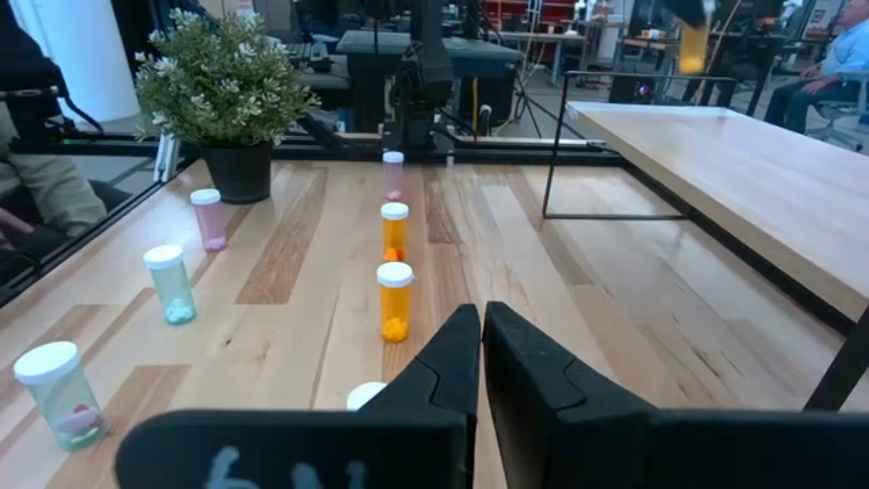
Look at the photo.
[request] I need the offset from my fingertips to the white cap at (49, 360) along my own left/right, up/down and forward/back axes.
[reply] Left: 8.7 inches; down: 3.2 inches; forward: 3.9 inches.
